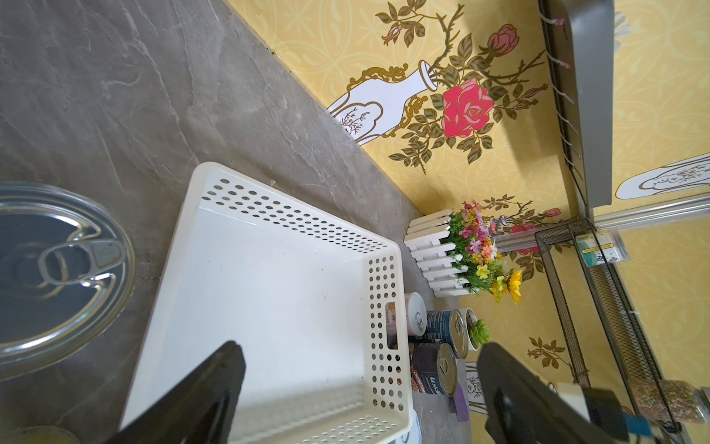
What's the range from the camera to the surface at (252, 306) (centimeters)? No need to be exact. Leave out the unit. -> 30
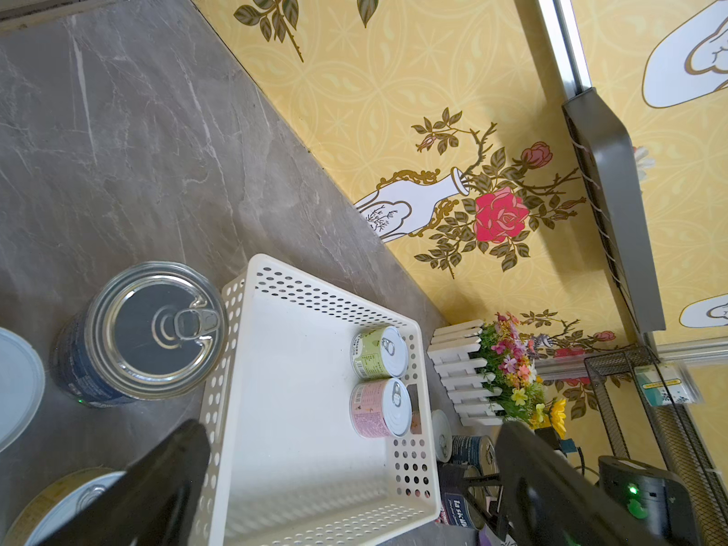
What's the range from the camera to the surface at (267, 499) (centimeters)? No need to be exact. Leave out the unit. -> 33
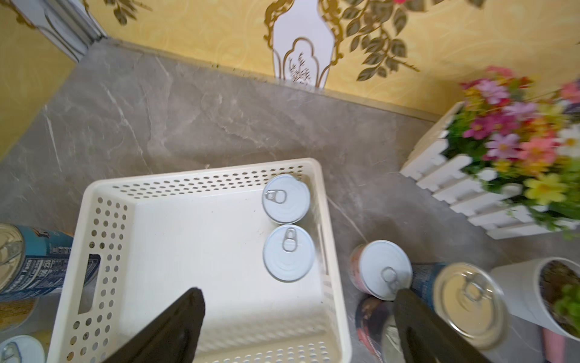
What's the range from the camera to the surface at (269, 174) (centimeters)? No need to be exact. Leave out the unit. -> 33
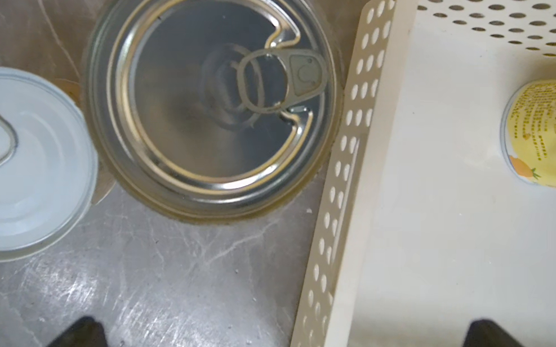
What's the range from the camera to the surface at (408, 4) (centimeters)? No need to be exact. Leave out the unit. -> 17
